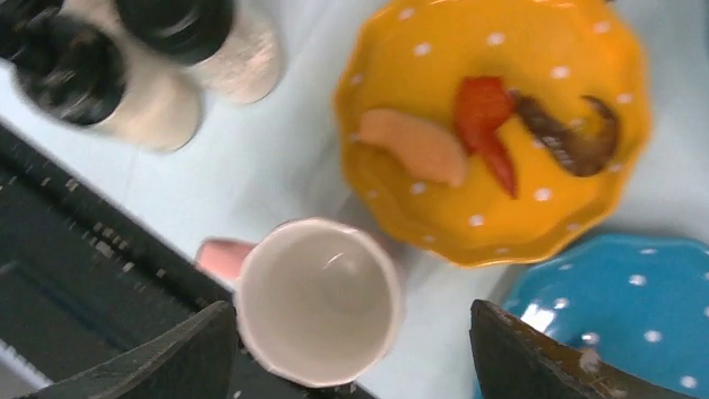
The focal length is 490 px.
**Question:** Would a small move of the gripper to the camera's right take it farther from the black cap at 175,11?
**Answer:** yes

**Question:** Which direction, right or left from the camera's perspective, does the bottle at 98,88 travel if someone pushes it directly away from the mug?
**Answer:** left

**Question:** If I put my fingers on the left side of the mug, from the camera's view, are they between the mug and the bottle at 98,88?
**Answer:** yes

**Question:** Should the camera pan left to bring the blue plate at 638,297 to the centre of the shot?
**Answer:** no

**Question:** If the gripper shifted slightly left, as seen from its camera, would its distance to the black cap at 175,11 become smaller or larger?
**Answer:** smaller

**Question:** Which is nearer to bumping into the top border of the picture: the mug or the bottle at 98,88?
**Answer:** the bottle

